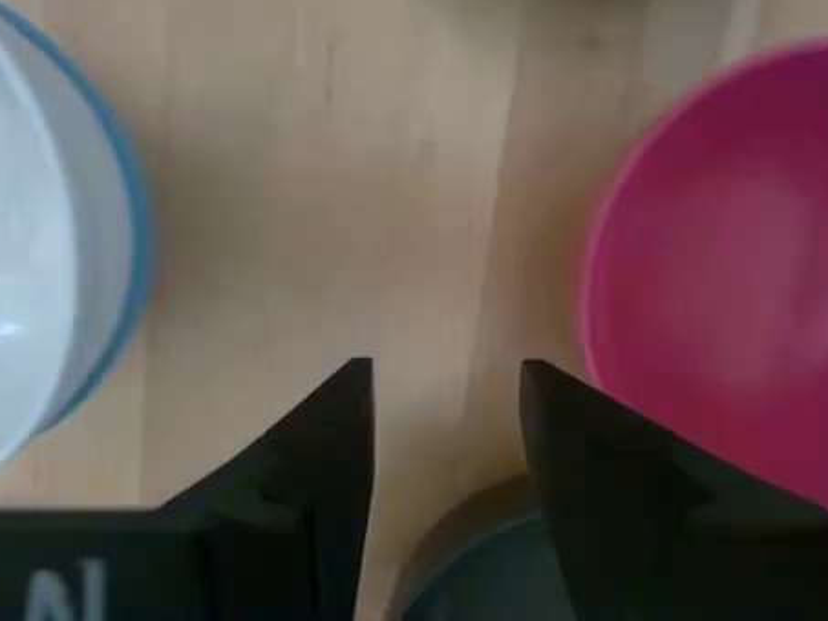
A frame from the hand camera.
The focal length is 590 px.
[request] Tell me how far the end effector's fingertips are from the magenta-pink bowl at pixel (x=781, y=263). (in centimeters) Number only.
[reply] 19.9
